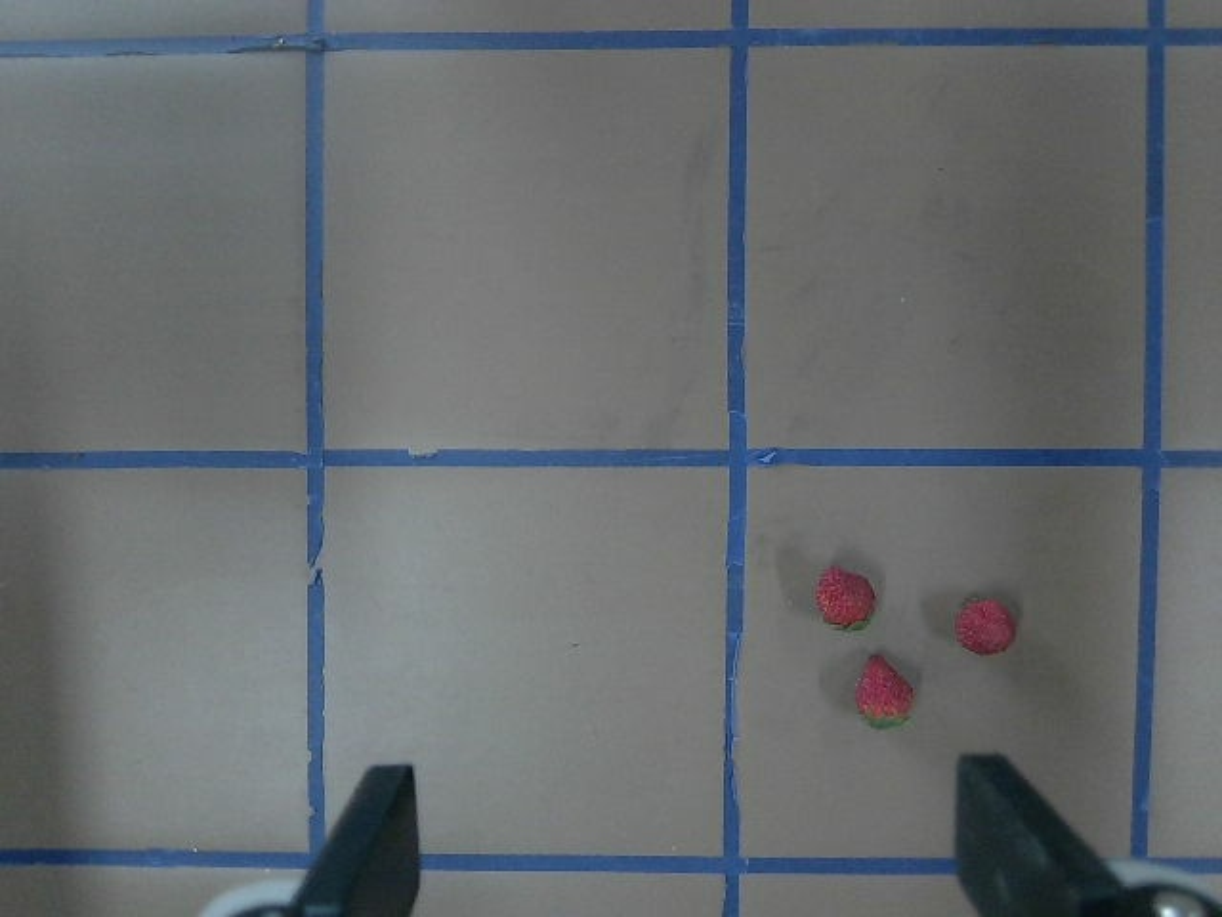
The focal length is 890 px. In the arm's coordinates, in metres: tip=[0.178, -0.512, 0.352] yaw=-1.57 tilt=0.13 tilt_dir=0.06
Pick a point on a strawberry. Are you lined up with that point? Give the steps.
Strawberry: at (884, 692)
Going straight down, the gripper lands at: (648, 579)
Offset right in the picture ≈ 0.129 m
Offset up in the picture ≈ -0.063 m
Picture right, in the arm's axes = (cos(yaw), sin(yaw)) = (cos(-1.57), sin(-1.57)) = (0.001, -1.000)
Picture up, in the arm's axes = (-sin(yaw), cos(yaw)) = (1.000, 0.001)
Move = offset right × picture right + offset up × picture up = 0.129 × (0.001, -1.000) + (-0.063) × (1.000, 0.001) = (-0.063, -0.129) m
Goal = tip + move = (0.178, -0.512) + (-0.063, -0.129) = (0.115, -0.641) m
Length of the move = √((-0.063)² + (-0.129)²) = 0.144 m
Lined up (within 0.02 m)? 0.144 ≥ 0.02, so no
